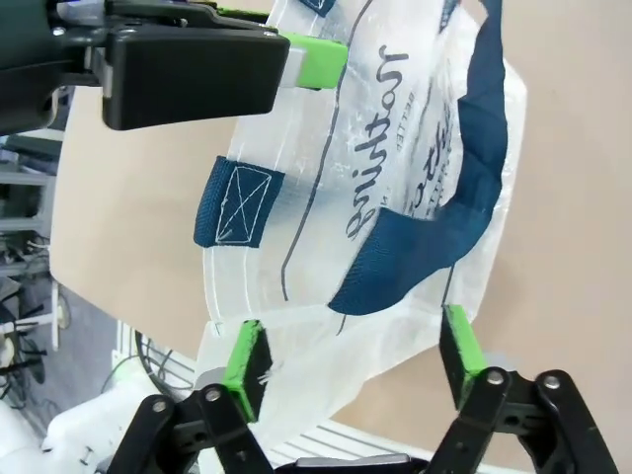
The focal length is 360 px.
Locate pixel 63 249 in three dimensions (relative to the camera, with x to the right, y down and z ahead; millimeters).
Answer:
(-456, 10, 536)

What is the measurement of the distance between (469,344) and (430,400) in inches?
10.64

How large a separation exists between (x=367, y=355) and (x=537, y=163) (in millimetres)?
244

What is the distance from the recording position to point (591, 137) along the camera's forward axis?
10.68 inches

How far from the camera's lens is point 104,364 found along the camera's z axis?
6.056ft

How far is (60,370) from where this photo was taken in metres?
2.068

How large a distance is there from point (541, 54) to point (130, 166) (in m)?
0.539

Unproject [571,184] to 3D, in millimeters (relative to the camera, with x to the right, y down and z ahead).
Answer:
(246, -58, 283)

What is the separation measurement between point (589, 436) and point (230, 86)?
0.480 feet

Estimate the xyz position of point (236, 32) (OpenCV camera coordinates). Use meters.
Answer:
(-0.027, -0.071, 0.103)

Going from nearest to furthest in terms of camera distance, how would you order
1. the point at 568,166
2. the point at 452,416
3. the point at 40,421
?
the point at 568,166 < the point at 452,416 < the point at 40,421

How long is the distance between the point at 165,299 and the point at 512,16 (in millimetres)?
547

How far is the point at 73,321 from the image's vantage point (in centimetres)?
194.5

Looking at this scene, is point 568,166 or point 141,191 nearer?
point 568,166

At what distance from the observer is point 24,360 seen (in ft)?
6.949

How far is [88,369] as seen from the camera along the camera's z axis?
1.922 metres

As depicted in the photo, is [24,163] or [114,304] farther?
[24,163]

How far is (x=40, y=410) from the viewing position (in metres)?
2.292

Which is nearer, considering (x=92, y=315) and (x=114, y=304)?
(x=114, y=304)

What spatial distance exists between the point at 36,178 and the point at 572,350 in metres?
2.514

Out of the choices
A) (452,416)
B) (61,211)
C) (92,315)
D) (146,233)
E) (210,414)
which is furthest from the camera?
(92,315)

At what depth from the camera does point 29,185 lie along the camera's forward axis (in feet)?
5.748

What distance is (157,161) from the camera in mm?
445
